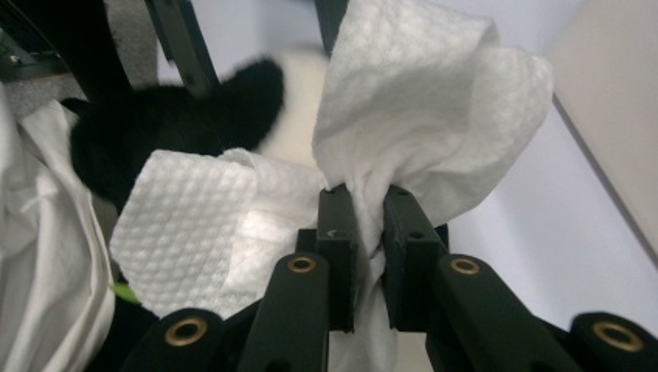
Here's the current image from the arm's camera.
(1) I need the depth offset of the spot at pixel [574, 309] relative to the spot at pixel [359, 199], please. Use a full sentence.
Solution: The spot at pixel [574, 309] sits deeper in the scene than the spot at pixel [359, 199], by 0.124 metres.
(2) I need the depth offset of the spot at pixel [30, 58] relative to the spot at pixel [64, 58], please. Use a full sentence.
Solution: The spot at pixel [30, 58] sits deeper in the scene than the spot at pixel [64, 58], by 0.772 metres.
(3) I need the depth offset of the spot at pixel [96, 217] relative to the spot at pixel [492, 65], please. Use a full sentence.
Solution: The spot at pixel [96, 217] sits deeper in the scene than the spot at pixel [492, 65], by 0.214 metres.
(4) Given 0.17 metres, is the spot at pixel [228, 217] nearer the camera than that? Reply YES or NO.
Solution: YES
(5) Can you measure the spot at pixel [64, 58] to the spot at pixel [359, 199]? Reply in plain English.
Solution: Straight-line distance, the spot at pixel [64, 58] to the spot at pixel [359, 199]: 0.530 metres.
